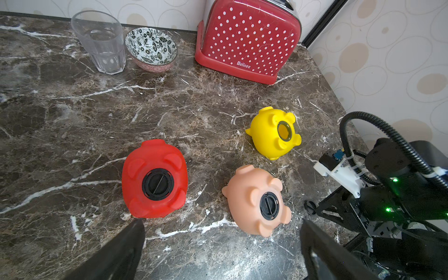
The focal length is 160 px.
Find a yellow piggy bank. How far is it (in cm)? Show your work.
Pixel: (276, 138)
Edge pixels: (254, 143), (295, 117)
Span in the image = sqrt((295 - 254)^2 + (143 - 117)^2) = 49 px
Physical span ≈ 11.1 cm
Distance from the camera = focal length * physical span / span in the image = 160 * 11.1 / 49 = 36.2 cm
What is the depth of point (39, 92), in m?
0.313
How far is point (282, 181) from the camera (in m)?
0.419
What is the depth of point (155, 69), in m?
0.373
